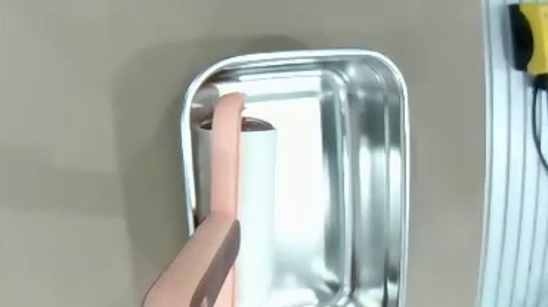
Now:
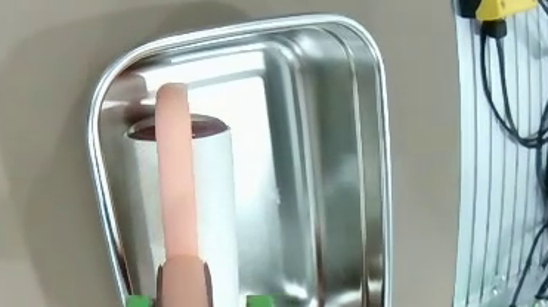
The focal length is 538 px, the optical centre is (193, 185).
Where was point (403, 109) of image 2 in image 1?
[436, 137]
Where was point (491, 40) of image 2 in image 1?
[542, 93]
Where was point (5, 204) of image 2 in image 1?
[111, 171]
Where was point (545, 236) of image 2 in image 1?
out of view
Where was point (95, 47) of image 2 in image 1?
[192, 62]
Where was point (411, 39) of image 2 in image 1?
[446, 79]
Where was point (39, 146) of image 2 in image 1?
[142, 131]
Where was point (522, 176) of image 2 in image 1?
out of view
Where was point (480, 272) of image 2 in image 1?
out of view
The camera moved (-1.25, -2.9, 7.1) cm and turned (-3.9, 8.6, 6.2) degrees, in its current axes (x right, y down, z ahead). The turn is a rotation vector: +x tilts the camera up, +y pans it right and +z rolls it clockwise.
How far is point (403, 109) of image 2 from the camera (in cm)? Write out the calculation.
In image 1: (436, 137)
Lens distortion: too large to triangulate
Depth by eye ≈ 29.5 cm
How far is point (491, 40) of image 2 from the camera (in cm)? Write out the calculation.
In image 1: (542, 93)
Lens distortion: too large to triangulate
Depth by eye ≈ 52.2 cm
